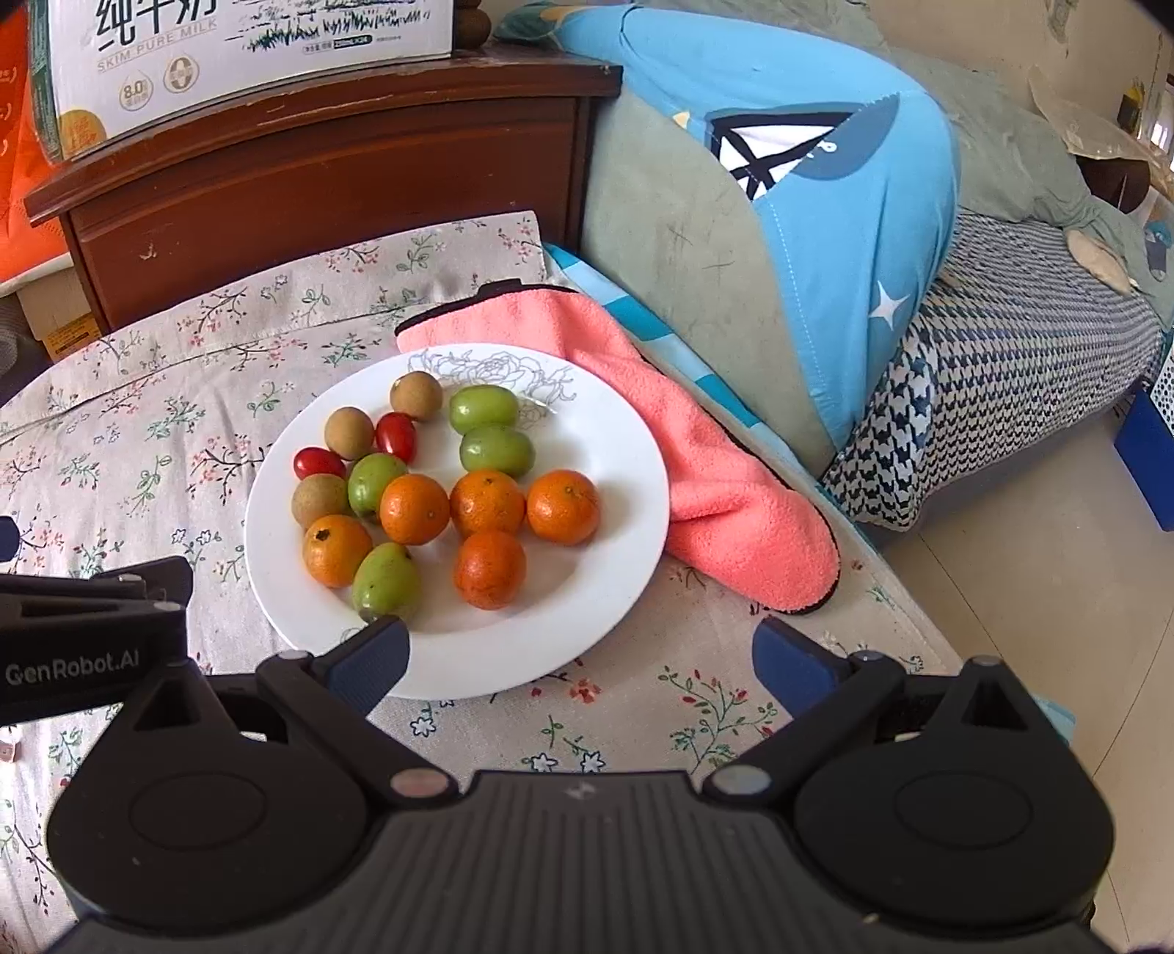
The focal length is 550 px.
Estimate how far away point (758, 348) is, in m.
0.328
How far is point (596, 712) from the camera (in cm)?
20.8
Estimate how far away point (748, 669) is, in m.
0.225
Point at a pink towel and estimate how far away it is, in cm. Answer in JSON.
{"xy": [743, 528], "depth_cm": 23.6}
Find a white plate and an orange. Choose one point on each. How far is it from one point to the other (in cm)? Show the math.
White plate: at (580, 591), depth ~ 22.4 cm
Orange: at (560, 501), depth ~ 22.8 cm
Difference in the image plane ~ 3.8 cm
Depth difference = 22.8 - 22.4 = 0.4 cm
Total distance = sqrt(difference in the image plane**2 + depth difference**2) = sqrt(3.8**2 + 0.4**2) = 3.8 cm
